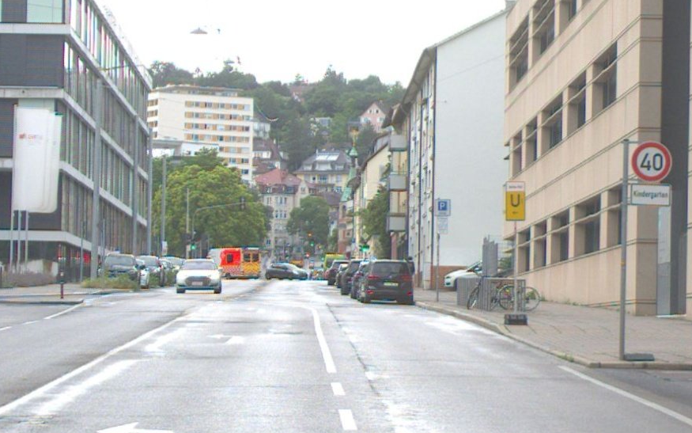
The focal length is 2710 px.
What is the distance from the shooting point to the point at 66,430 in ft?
74.5

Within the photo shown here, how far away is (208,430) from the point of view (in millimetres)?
22895

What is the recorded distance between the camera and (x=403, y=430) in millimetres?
23225

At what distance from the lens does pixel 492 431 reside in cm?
2344

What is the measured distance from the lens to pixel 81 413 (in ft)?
82.6

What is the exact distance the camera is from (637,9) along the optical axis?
8004 cm

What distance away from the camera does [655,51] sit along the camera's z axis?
75564 millimetres
